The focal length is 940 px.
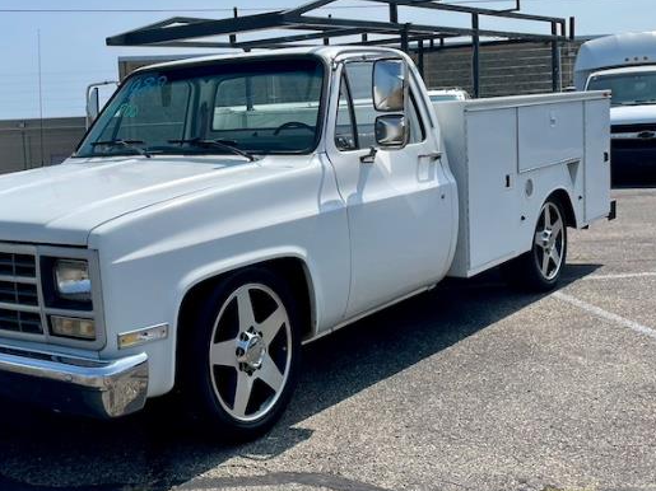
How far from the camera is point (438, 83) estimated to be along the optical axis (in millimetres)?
17282

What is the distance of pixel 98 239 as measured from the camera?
3583 millimetres

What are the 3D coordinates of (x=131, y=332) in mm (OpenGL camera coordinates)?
(-779, -347, -3681)

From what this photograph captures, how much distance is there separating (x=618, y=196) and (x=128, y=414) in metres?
12.8

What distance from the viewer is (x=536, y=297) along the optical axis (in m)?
7.51

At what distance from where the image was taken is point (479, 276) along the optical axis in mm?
8508

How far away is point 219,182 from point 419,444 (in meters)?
1.54

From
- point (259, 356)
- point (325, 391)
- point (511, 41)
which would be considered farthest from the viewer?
point (511, 41)

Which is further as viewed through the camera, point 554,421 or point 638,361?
point 638,361

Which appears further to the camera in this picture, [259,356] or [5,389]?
[259,356]

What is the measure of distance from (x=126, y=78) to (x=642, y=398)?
354 centimetres

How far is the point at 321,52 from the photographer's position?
519cm

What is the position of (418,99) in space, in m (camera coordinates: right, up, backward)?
(0.56, 0.92, -5.94)

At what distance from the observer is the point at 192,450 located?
4.34m

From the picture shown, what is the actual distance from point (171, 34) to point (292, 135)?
1403 mm

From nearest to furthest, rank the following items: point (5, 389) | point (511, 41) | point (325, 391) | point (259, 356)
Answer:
point (5, 389), point (259, 356), point (325, 391), point (511, 41)

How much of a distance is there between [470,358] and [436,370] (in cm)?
34

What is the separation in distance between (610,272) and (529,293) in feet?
4.06

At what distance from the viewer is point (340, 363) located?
229 inches

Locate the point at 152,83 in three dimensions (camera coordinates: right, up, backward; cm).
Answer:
(-108, 100, -565)

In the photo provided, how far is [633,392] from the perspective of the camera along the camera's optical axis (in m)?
5.15

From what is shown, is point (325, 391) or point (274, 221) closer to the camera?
point (274, 221)

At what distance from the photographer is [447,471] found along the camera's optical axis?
4139 millimetres
